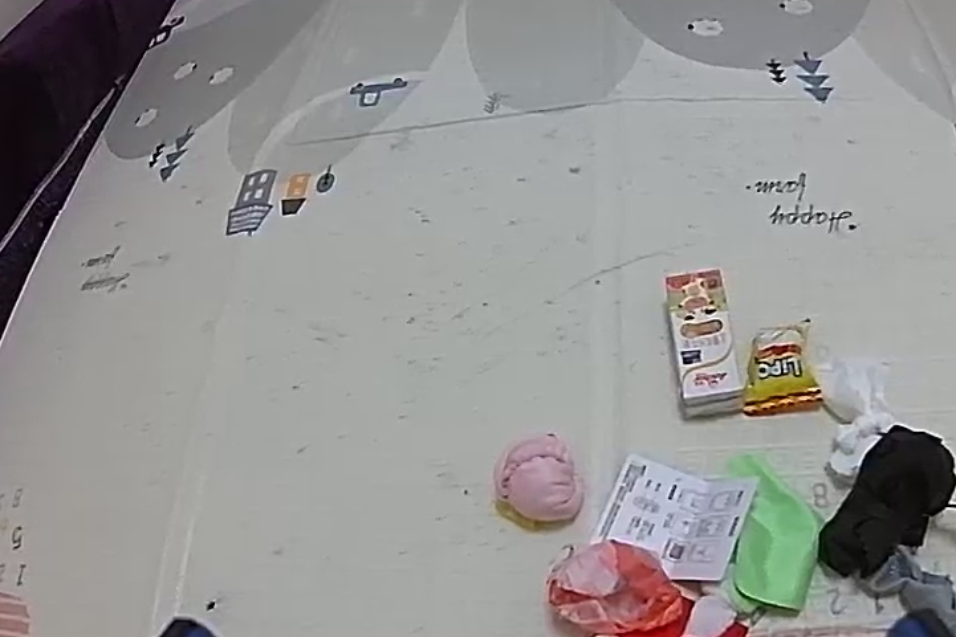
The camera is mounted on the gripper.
Operator: In the camera image, which one lacks the other on its right side: the green wrapper or the pink ball? Answer in JSON.
Robot: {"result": "the green wrapper"}
Operator: Would turning the camera left reduce the error in centring the white snack box @ column 703, row 343? Answer in JSON.
Robot: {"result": "no"}
Operator: Suppose the green wrapper and a cup placed at the exact middle of the image trade positions. Which way does the green wrapper travel, left or right? Answer in JSON.
Robot: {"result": "left"}
Operator: Would turning the camera right swing it away from or toward the printed leaflet? Answer in JSON.
Robot: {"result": "toward"}
